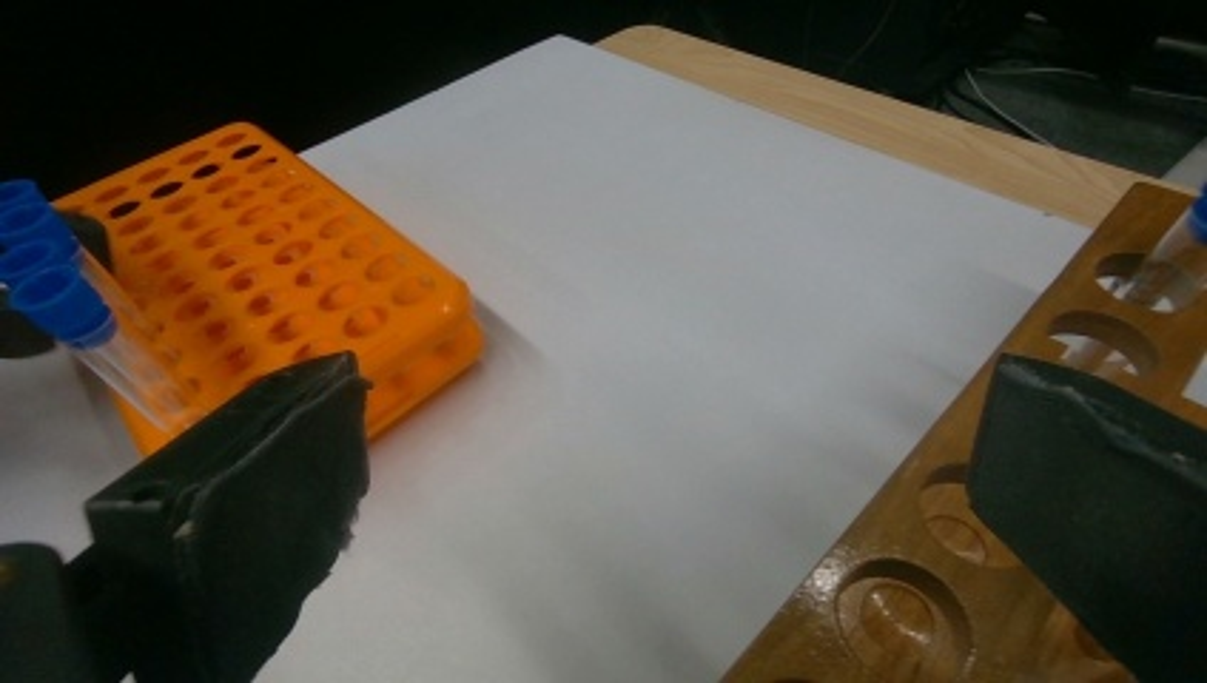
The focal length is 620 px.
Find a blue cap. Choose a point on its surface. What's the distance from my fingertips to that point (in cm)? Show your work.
Where the fingertips would meet: pixel (651, 377), depth ≈ 11.2 cm
Blue cap: pixel (55, 300), depth ≈ 15.6 cm
Ahead = object depth − fingertip depth = 15.6 − 11.2 = 4.4 cm
Right of the fingertips ≈ -14.8 cm
Down from the fingertips ≈ -1.7 cm
Distance = √(ahead² + right² + down²) = √(4.4² + (-14.8)² + (-1.7)²) = 15.5 cm
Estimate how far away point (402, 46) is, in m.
1.108
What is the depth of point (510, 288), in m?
0.316
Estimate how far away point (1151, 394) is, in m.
0.137
